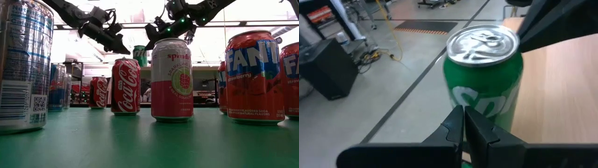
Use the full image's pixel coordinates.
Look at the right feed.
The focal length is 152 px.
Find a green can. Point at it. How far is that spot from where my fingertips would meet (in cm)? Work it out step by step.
Where the fingertips would meet: pixel (463, 111), depth ≈ 11.0 cm
Green can: pixel (485, 76), depth ≈ 9.8 cm
Forward = object depth − fingertip depth = 9.8 − 11.0 = -1.2 cm
Right of the fingertips ≈ 1.3 cm
Down from the fingertips ≈ -2.5 cm
Distance = √(forward² + right² + down²) = √((-1.2)² + 1.3² + (-2.5)²) = 3.1 cm
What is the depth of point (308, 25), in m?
2.341
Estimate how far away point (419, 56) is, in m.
2.277
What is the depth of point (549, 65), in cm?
25.6
